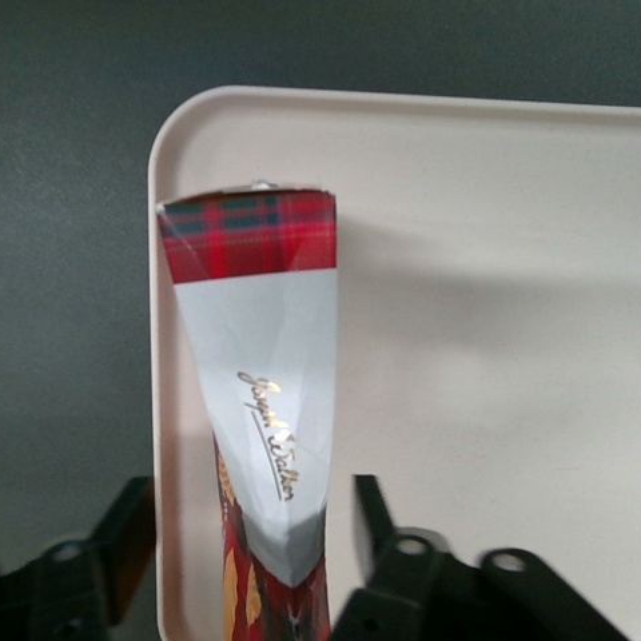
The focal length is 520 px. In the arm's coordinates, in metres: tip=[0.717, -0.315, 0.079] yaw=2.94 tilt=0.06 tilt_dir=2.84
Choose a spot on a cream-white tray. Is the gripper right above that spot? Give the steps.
Cream-white tray: at (497, 334)
Where the gripper would land: (248, 493)
Error right in the image ~ 0.113 m
Error up in the image ~ 0.035 m
Image right, in the arm's axes = (cos(yaw), sin(yaw)) = (cos(2.94), sin(2.94)) = (-0.980, 0.200)
Image up, in the arm's axes = (-sin(yaw), cos(yaw)) = (-0.200, -0.980)
Move = error right * image right + error up * image up = 0.113 * (-0.980, 0.200) + 0.035 * (-0.200, -0.980) = (-0.118, -0.012) m
Goal = tip + move = (0.717, -0.315) + (-0.118, -0.012) = (0.599, -0.327) m
Length of the move = sqrt((-0.118)**2 + (-0.012)**2) = 0.119 m
Lined up (within 0.02 m)? 0.119 >= 0.02, so no
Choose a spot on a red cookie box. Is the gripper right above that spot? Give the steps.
Red cookie box: at (257, 387)
Where the gripper would land: (248, 493)
Error right in the image ~ 0.004 m
Error up in the image ~ 0.047 m
Image right, in the arm's axes = (cos(yaw), sin(yaw)) = (cos(2.94), sin(2.94)) = (-0.980, 0.200)
Image up, in the arm's axes = (-sin(yaw), cos(yaw)) = (-0.200, -0.980)
Move = error right * image right + error up * image up = 0.004 * (-0.980, 0.200) + 0.047 * (-0.200, -0.980) = (-0.013, -0.045) m
Goal = tip + move = (0.717, -0.315) + (-0.013, -0.045) = (0.704, -0.360) m
Length of the move = sqrt((-0.013)**2 + (-0.045)**2) = 0.047 m
Lined up (within 0.02 m)? 0.047 >= 0.02, so no
